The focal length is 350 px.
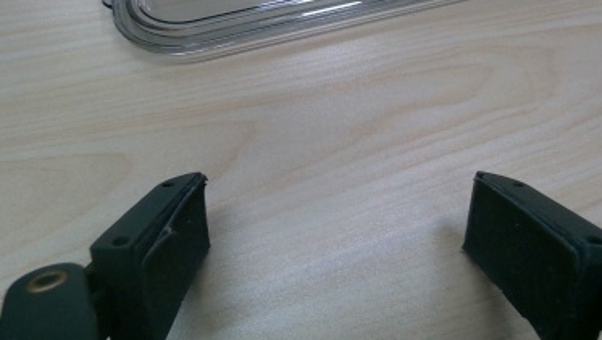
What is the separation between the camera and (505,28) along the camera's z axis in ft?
0.484

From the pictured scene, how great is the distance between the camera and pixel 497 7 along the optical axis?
154mm

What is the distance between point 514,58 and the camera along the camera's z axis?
0.138 metres

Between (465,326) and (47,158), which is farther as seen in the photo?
(47,158)

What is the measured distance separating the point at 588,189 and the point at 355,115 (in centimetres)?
7.8

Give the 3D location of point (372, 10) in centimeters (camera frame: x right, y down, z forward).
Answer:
(3.1, -7.0, 15.2)

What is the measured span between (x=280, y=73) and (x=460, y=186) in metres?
0.076

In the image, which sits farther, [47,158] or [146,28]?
[146,28]

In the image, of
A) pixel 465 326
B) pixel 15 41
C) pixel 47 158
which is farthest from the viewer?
pixel 15 41

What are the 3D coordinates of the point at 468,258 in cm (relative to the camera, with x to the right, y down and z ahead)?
(4.8, 2.5, 9.9)

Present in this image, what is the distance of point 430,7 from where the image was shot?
6.06 inches

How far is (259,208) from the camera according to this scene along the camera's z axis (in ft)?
0.347

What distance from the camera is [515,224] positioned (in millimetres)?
72

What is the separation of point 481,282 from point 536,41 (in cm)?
10.9

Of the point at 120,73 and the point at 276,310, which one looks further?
the point at 120,73

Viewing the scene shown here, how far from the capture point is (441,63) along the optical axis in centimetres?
13.7

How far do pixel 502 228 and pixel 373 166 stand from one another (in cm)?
4.5

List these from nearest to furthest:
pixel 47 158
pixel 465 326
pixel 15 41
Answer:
pixel 465 326 → pixel 47 158 → pixel 15 41

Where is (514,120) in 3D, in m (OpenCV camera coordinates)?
(0.076, -0.018, 0.123)

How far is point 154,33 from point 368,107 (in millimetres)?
93

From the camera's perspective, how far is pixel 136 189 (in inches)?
4.30

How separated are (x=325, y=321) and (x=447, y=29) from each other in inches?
4.99

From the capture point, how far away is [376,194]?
0.108m
